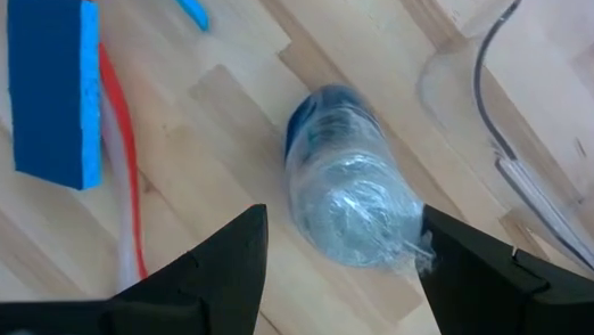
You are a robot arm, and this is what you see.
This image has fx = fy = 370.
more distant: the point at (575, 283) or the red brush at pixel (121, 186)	the red brush at pixel (121, 186)
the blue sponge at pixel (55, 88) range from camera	21.2 centimeters
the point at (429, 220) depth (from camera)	9.4 centimeters
